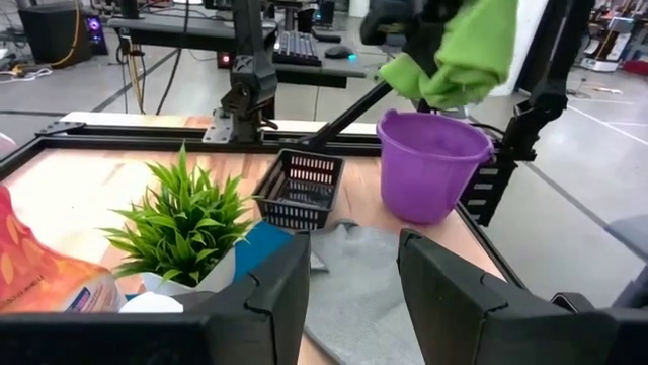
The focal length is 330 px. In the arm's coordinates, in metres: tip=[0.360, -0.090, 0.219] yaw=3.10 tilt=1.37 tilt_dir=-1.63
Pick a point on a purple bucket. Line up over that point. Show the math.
Purple bucket: at (421, 172)
Where the gripper would land: below the picture
Error right in the picture ≈ 0.126 m
Error up in the picture ≈ 0.292 m
Picture right, in the arm's axes = (cos(yaw), sin(yaw)) = (cos(3.10), sin(3.10)) = (-0.999, 0.042)
Picture up, in the arm's axes = (-sin(yaw), cos(yaw)) = (-0.042, -0.999)
Move = error right · picture right + error up · picture up = 0.126 · (-0.999, 0.042) + 0.292 · (-0.042, -0.999) = (-0.138, -0.286) m
New position = tip + move = (0.360, -0.090) + (-0.138, -0.286) = (0.222, -0.376) m
Distance to move = √((-0.138)² + (-0.286)²) = 0.318 m
Lined up already (within 0.02 m)? 0.318 ≥ 0.02, so no
